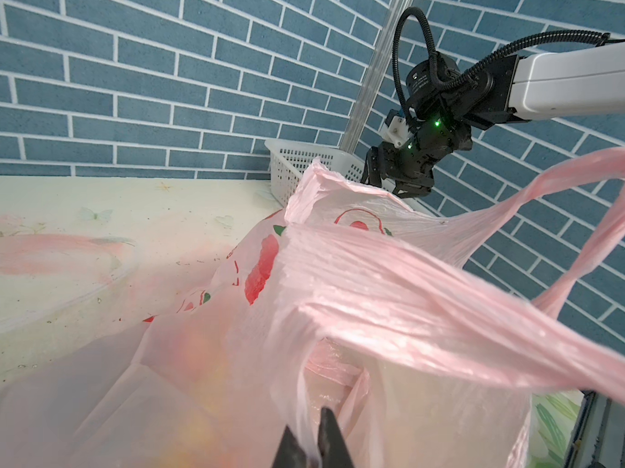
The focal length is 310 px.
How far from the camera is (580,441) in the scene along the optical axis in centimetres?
42.3

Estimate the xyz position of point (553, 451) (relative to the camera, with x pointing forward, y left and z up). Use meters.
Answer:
(0.395, -0.314, -0.265)

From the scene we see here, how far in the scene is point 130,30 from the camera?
0.482m

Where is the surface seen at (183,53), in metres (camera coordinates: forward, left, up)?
(0.540, 0.226, 0.295)

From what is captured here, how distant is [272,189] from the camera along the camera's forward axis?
2.234 feet

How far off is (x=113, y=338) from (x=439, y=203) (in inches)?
26.89

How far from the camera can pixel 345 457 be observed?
0.230ft

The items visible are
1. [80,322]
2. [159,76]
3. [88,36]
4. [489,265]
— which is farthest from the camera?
[489,265]

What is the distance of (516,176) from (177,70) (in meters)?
0.668

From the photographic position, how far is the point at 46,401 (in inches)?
9.95

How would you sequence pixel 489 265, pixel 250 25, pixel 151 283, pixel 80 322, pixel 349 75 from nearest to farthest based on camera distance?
pixel 80 322 → pixel 151 283 → pixel 250 25 → pixel 489 265 → pixel 349 75

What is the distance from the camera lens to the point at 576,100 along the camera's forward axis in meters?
0.306

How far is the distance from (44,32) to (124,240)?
29.2 cm

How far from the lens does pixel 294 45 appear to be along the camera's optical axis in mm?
653

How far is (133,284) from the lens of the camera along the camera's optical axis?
37.5 cm

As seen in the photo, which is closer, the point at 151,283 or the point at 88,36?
the point at 151,283

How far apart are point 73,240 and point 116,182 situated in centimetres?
16.2

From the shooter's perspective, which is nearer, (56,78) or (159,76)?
(56,78)

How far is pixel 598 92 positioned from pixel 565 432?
16.53 inches

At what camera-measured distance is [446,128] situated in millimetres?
396

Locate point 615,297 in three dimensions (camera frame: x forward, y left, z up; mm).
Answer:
(524, -517, -102)

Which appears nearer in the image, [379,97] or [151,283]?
[151,283]

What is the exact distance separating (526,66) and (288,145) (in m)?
0.468
